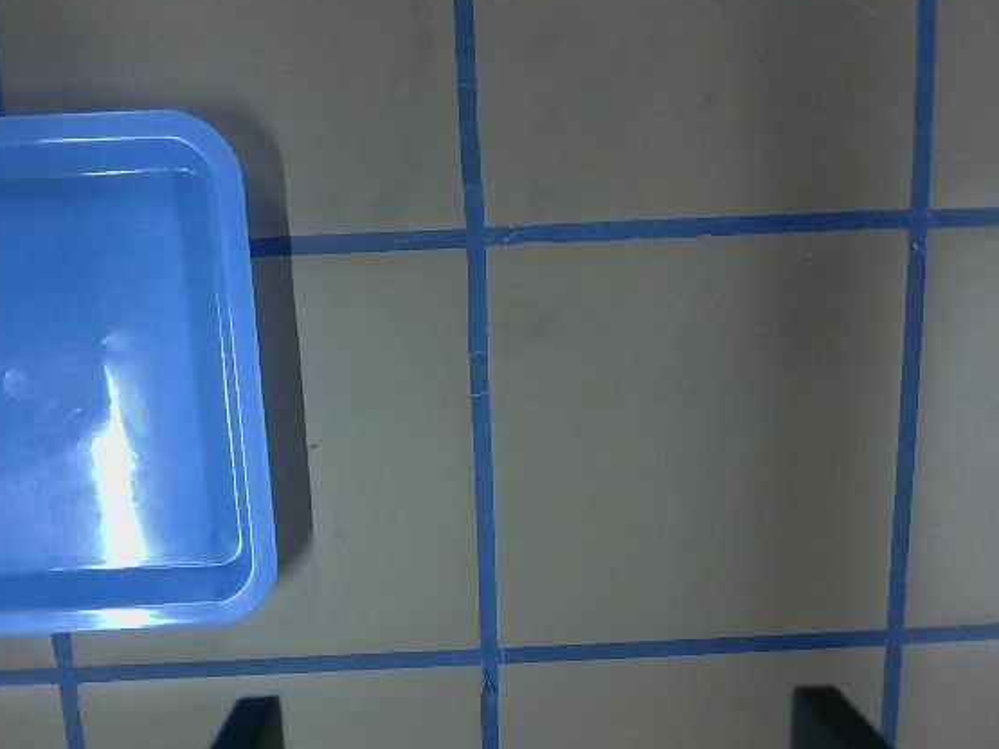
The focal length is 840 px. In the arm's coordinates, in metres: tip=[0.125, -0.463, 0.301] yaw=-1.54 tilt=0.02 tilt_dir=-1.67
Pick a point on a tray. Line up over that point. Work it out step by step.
Tray: at (80, 472)
Going straight down, the gripper lands at: (484, 450)
Offset right in the picture ≈ -0.224 m
Offset up in the picture ≈ -0.007 m
Picture right, in the arm's axes = (cos(yaw), sin(yaw)) = (cos(-1.54), sin(-1.54)) = (0.031, -1.000)
Picture up, in the arm's axes = (-sin(yaw), cos(yaw)) = (1.000, 0.031)
Move = offset right × picture right + offset up × picture up = -0.224 × (0.031, -1.000) + (-0.007) × (1.000, 0.031) = (-0.014, 0.224) m
New position = tip + move = (0.125, -0.463) + (-0.014, 0.224) = (0.111, -0.239) m
Length of the move = √((-0.014)² + 0.224²) = 0.224 m
Lined up before the move (within 0.02 m)? 0.224 ≥ 0.02, so no
